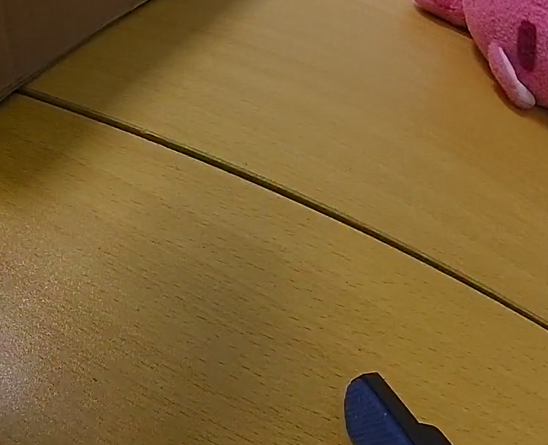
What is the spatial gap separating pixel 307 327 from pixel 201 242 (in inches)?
1.73

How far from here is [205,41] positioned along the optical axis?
230mm

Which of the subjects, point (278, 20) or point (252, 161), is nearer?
point (252, 161)

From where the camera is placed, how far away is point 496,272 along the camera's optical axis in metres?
0.17

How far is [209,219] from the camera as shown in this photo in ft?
0.50

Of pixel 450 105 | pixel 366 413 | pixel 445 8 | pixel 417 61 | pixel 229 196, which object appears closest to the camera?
pixel 366 413

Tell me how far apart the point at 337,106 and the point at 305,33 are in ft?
0.25

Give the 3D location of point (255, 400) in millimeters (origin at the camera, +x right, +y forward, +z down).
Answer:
(-3, 116, 48)

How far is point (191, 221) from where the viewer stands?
0.490ft

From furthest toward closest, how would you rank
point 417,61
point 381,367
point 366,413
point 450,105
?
1. point 417,61
2. point 450,105
3. point 381,367
4. point 366,413

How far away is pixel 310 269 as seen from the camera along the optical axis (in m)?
0.15

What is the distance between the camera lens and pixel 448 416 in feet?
0.41

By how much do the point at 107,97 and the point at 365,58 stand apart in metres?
0.15

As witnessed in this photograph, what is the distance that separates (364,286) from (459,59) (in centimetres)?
22.1

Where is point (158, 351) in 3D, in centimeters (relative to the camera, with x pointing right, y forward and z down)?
(-3.1, 11.8, 3.6)

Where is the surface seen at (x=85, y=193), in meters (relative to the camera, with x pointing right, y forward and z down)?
(-0.066, 0.148, -0.011)

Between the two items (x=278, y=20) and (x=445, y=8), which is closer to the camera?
(x=278, y=20)

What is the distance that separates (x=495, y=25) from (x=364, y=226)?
7.76 inches

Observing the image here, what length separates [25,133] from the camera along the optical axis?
0.16 metres

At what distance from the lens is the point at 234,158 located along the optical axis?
173 mm

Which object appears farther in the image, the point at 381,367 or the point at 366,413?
the point at 381,367

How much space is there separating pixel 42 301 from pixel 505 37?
11.67 inches

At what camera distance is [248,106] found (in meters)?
0.20
